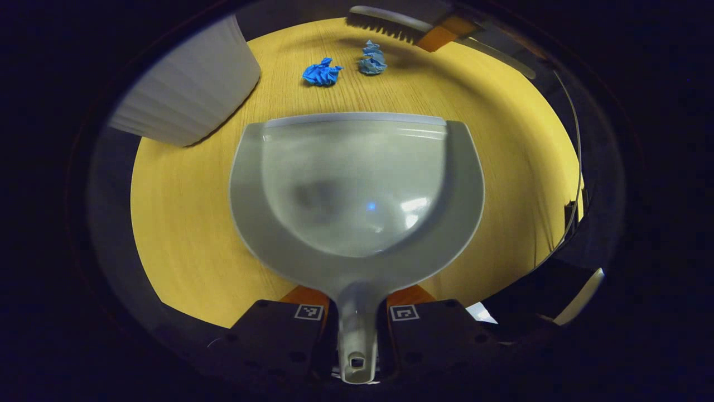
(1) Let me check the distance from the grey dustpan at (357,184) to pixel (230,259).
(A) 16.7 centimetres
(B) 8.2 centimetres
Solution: (A)
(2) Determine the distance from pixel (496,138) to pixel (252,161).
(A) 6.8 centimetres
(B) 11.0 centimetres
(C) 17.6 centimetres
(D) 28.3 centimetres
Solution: (D)
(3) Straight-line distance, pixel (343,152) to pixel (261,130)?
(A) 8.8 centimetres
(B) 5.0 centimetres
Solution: (A)
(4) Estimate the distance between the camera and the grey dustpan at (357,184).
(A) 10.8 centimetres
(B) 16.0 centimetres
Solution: (B)
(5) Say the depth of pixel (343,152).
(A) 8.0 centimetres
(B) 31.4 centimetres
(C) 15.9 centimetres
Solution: (C)
